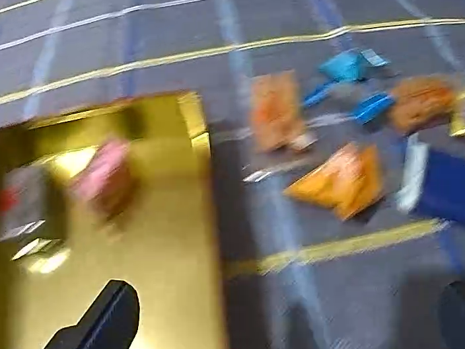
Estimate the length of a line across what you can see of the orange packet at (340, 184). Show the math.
Actual span: about 4.2 cm
Edge pixels: (324, 162), (361, 212)
Span in the image = sqrt((361 - 324)^2 + (212 - 162)^2) = 62 px
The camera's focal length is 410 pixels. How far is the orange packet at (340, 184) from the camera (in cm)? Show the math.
Depth = focal length * actual span / span in the image = 410 * 4.2 / 62 = 27.8 cm
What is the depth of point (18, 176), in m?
0.252
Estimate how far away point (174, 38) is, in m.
0.385
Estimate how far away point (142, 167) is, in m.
0.291
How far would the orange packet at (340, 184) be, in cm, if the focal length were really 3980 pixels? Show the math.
Depth = focal length * actual span / span in the image = 3980 * 4.2 / 62 = 269.6 cm
